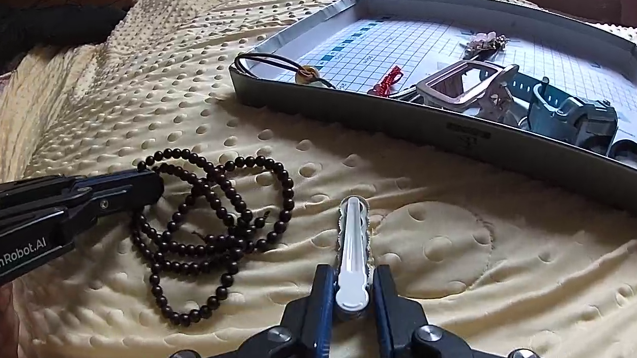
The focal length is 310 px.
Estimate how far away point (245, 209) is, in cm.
14.0
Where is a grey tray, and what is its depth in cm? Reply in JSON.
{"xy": [459, 138], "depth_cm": 15.1}
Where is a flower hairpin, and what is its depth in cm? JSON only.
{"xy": [484, 40], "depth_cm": 24.1}
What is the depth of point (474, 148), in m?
0.150
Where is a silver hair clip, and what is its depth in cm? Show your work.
Pixel: (353, 243)
Endpoints: (337, 256), (371, 257)
Size in pixels = sqrt((371 - 337)^2 + (257 - 256)^2) = 34 px
Actual size: about 1.4 cm
Distance = focal length * actual size / size in pixels = 310 * 1.4 / 34 = 12.8 cm
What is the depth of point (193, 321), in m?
0.110
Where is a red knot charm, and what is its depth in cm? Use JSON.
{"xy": [388, 81], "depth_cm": 21.7}
